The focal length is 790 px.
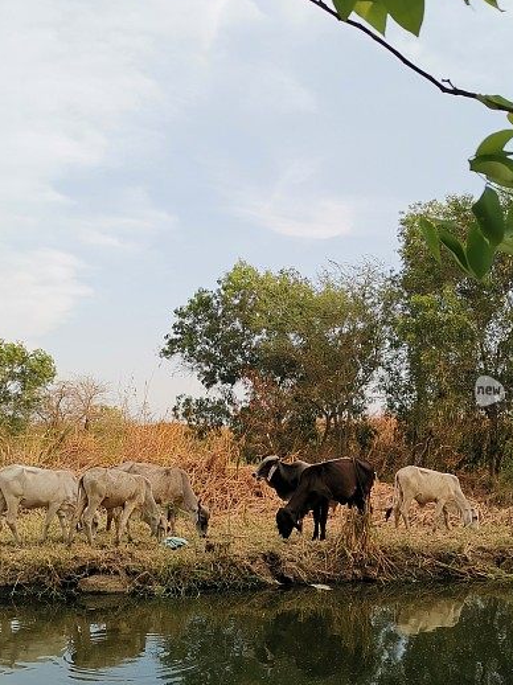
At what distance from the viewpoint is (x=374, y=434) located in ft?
43.3

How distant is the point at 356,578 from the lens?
6938 millimetres

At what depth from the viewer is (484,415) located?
492 inches

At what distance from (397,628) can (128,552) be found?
96.5 inches

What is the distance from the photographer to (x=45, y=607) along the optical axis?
5.96 metres

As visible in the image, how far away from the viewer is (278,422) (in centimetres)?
1346

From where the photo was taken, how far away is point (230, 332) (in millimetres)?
15449

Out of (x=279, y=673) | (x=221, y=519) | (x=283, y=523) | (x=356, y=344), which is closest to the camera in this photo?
(x=279, y=673)

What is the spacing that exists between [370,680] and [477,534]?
3.89 metres

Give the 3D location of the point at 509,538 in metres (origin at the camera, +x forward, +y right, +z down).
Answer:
(7.69, 2.54, 1.97)

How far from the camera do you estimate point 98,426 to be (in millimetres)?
11938

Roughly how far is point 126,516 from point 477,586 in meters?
3.29

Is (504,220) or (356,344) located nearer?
(504,220)

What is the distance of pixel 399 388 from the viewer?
1296cm

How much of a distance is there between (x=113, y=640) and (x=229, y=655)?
83cm

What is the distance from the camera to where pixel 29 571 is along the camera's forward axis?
6290 mm

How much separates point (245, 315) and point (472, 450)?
17.0ft

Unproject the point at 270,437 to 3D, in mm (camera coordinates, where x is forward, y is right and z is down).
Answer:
(13424, 239, 1621)

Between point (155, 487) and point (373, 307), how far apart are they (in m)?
6.59

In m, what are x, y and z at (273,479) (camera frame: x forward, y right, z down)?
(8.26, 0.17, 1.45)

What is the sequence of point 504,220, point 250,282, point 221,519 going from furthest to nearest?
point 250,282 > point 221,519 > point 504,220

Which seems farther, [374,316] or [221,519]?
[374,316]

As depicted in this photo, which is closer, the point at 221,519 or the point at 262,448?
the point at 221,519
